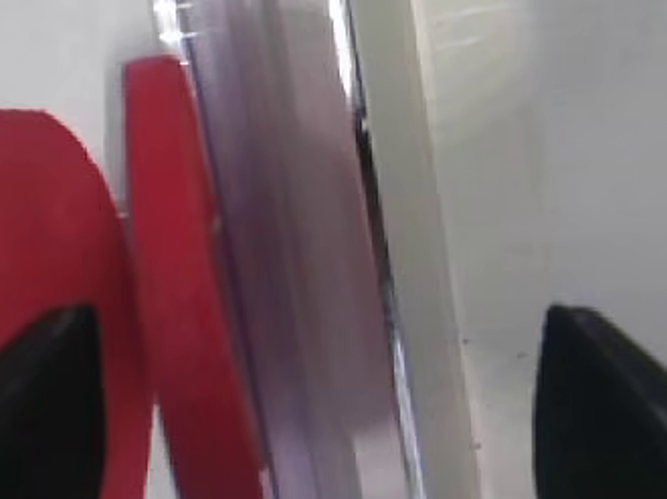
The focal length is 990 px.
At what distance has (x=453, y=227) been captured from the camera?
0.174 m

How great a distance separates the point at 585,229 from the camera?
0.563ft

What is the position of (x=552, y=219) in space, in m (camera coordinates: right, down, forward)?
(0.038, -0.005, 0.172)

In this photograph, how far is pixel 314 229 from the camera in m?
0.174

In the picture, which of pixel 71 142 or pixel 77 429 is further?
pixel 71 142

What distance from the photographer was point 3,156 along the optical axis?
13.1cm

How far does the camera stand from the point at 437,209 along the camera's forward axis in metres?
0.172

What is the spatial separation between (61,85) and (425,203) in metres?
0.068

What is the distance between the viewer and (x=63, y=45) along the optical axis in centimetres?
17.2

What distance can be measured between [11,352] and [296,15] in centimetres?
8.1

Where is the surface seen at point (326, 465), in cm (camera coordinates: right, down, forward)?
(-0.1, 3.9, 19.0)

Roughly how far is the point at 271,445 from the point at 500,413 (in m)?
0.042

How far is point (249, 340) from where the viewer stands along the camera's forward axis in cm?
18.4

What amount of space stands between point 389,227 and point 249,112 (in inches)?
1.23

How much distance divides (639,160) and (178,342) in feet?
0.310

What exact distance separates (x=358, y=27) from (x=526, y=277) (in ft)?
0.173

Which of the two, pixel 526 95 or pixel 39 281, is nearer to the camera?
pixel 39 281

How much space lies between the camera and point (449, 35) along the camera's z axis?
16.4 cm

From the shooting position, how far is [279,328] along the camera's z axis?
182 mm

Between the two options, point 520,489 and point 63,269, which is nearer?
point 63,269

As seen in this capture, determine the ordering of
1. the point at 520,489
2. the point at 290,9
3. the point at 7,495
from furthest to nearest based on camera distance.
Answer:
the point at 520,489 > the point at 290,9 > the point at 7,495

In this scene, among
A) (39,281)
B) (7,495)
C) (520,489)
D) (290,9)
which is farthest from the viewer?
(520,489)

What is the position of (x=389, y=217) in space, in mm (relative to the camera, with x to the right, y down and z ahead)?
(10, -6, 171)
